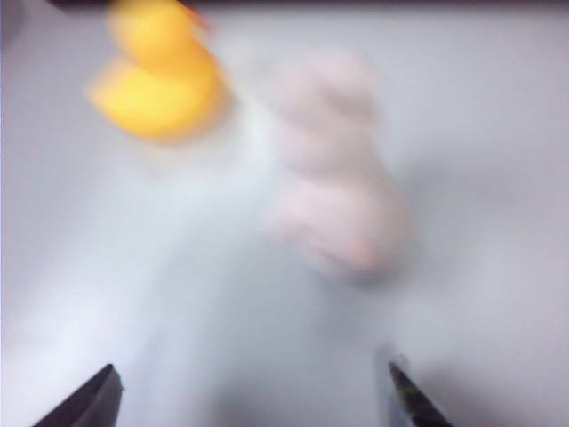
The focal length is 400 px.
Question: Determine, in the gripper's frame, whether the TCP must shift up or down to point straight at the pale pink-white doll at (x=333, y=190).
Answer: up

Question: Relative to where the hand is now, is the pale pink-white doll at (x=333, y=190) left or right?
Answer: right

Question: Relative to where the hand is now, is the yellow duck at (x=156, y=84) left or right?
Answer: left

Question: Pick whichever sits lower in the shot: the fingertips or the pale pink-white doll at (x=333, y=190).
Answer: The fingertips.

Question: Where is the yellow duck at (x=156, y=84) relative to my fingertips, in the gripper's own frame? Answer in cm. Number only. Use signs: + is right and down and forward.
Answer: -4.4, -4.2, 9.3

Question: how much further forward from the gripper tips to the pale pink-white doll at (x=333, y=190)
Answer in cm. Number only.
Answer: 2.8

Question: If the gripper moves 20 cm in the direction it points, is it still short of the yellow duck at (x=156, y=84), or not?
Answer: No.

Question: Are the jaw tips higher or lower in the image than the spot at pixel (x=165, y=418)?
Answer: Higher.

